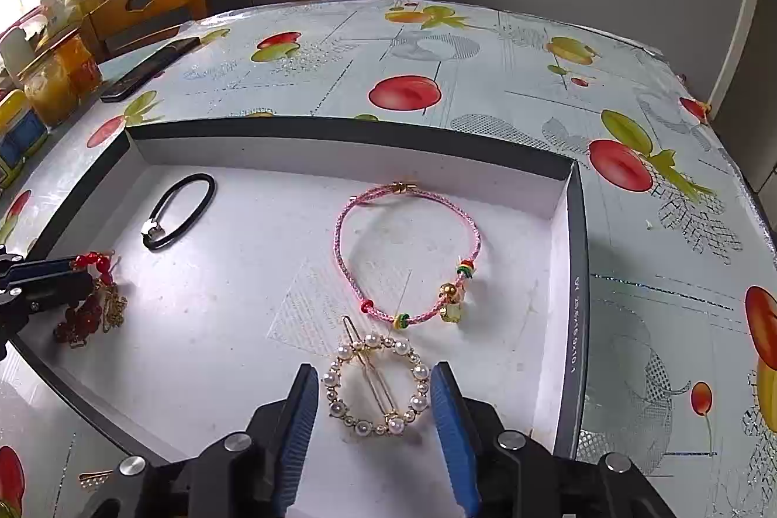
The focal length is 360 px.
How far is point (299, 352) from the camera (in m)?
0.147
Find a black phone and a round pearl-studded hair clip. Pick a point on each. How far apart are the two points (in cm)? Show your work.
Black phone: pixel (175, 49), depth ≈ 37.9 cm
Round pearl-studded hair clip: pixel (361, 351), depth ≈ 14.1 cm
Difference across the image ≈ 46.3 cm
Depth difference = 37.9 - 14.1 = 23.8 cm
Total distance = √(difference across the image² + depth difference²) = √(46.3² + 23.8²) = 52.1 cm
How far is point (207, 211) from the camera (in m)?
0.196
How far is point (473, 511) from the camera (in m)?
0.065
